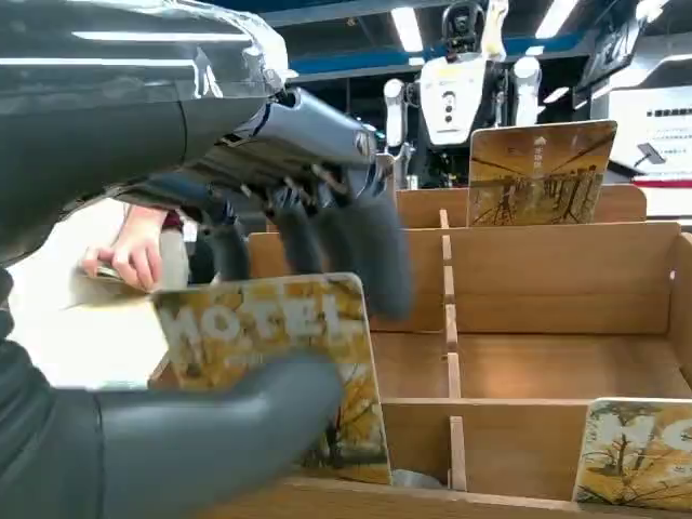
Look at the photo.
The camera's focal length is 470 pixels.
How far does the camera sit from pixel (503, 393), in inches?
7.2
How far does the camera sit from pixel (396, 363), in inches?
8.1
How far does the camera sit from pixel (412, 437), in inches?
5.2
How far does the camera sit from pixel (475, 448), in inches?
5.2
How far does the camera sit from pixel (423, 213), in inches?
9.4
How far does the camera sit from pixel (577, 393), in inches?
7.1
